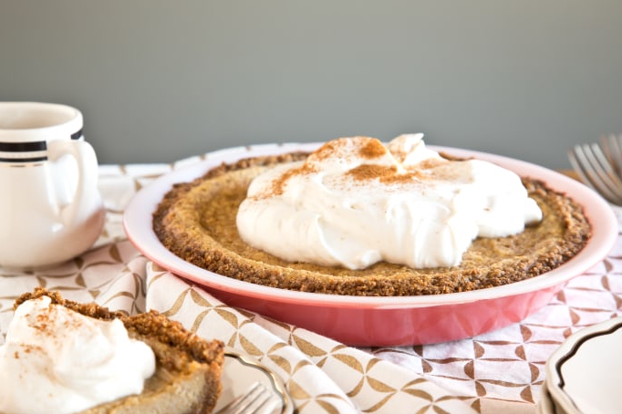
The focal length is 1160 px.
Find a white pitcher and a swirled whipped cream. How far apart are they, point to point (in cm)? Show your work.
White pitcher: pixel (27, 184), depth ≈ 62.8 cm
Swirled whipped cream: pixel (381, 204), depth ≈ 59.1 cm
Difference across the image ≈ 19.0 cm
Depth difference = 62.8 − 59.1 = 3.7 cm
Straight-line distance = √(difference across the image² + depth difference²) = √(19.0² + 3.7²) = 19.4 cm
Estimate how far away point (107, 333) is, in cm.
48.0
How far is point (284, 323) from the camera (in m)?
0.56
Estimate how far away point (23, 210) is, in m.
0.63
